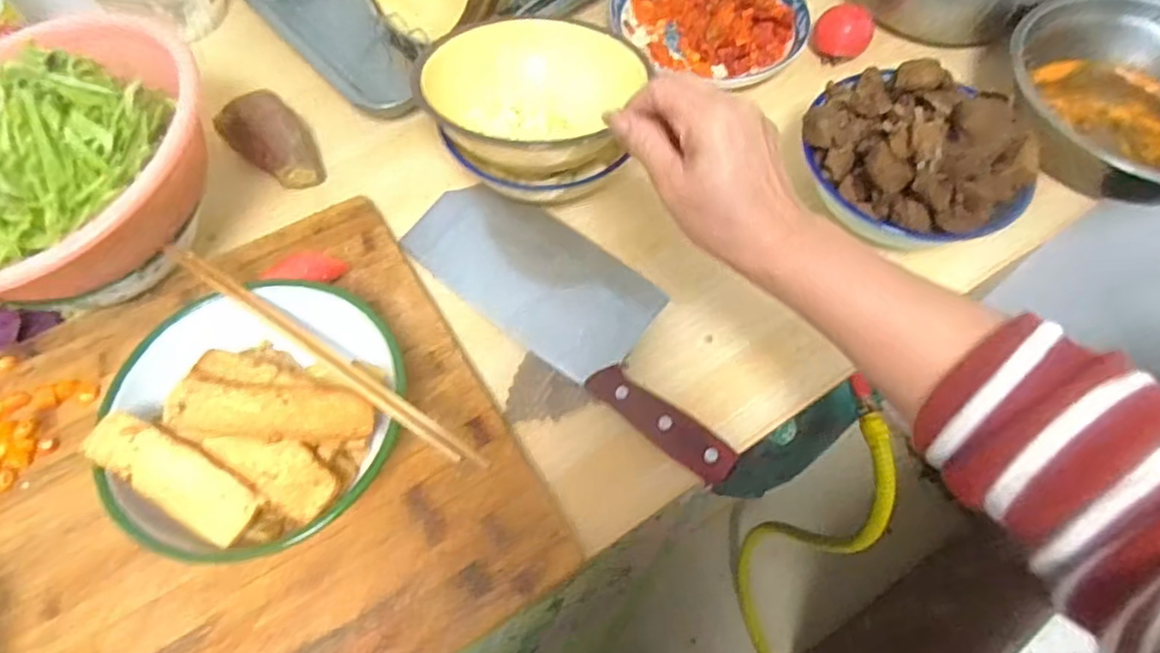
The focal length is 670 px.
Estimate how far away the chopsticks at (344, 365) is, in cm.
41.9
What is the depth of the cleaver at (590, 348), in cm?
53.6
